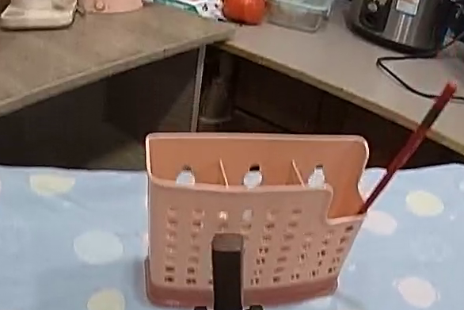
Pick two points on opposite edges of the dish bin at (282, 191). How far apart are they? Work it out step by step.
True size ≈ 17.7 cm
Edge pixels: (149, 220), (362, 220)
Size in the image = 362 − 149 = 213 px
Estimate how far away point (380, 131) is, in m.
0.896
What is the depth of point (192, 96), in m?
1.027
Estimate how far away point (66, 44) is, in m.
0.769
